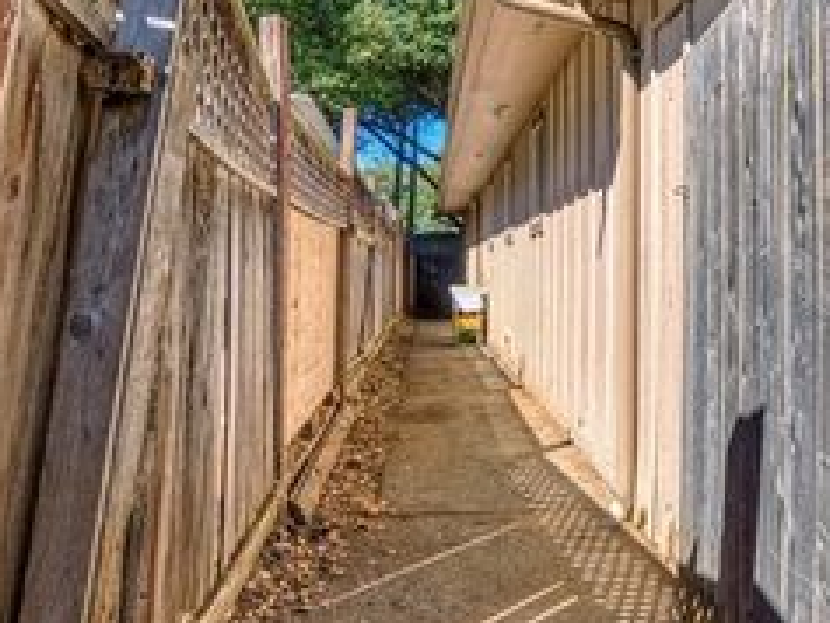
Question: Would you say the vertical wood plank near x=281, y=225 sits under 200 centimetres away from the camera?
Answer: no

Question: camera to the downspout near x=618, y=211 longer than camera to the point at x=78, y=495?
Answer: yes

Question: Checking: how far is the point at x=64, y=327 from my camera right now, in centimetres? Leave out the unit.
Answer: 180

Question: Can you tell how far the point at x=82, y=295 is from the camera, in centimetres? Leave out the unit.
Answer: 180

Question: What is the distance between the camera and the point at x=15, y=558, in centimetres? Leave out the unit.
Answer: 173

Question: How far is it from the downspout near x=618, y=211 over to the point at x=82, y=295, in centimetres? Leave out the unit.
Answer: 297

Question: Any idea how far the point at x=64, y=327 is from the vertical wood plank near x=281, y=225, in centimetres? Leave out the unit.
Answer: 229

